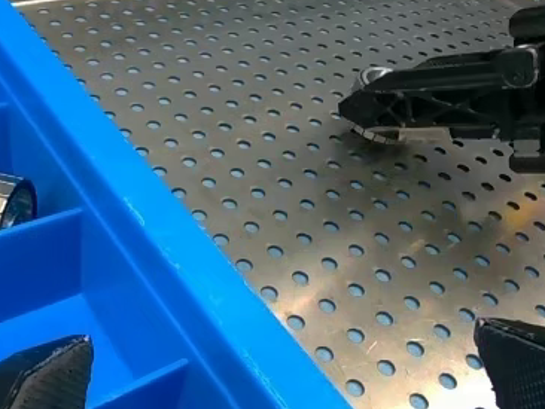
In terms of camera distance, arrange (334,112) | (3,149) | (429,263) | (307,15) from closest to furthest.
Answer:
(3,149)
(429,263)
(334,112)
(307,15)

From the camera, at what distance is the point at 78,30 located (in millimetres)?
328

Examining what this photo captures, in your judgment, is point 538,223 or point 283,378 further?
point 538,223

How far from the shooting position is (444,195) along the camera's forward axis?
281 millimetres

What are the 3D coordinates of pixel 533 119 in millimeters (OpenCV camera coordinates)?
(94, -30, 221)

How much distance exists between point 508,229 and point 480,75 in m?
0.082

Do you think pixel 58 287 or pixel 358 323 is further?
pixel 358 323

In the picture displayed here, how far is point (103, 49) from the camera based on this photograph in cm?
31.8

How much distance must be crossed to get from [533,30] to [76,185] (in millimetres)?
166

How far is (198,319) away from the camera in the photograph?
0.120 metres

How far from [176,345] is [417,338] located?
0.109m

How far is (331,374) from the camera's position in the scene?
0.191 metres

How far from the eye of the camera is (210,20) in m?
0.368

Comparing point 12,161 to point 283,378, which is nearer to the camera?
point 283,378

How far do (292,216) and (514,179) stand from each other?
127 millimetres

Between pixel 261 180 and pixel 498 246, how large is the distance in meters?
0.108

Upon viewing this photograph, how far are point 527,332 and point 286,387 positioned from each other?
0.142 ft

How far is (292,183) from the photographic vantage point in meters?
0.265

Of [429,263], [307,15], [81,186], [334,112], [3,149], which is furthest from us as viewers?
[307,15]

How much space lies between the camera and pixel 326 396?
0.359ft

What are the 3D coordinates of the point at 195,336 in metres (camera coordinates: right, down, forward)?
(-0.017, 0.029, 0.124)

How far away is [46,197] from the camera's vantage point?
0.585ft

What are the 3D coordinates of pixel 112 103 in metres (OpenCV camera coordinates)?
(-0.077, -0.048, 0.283)
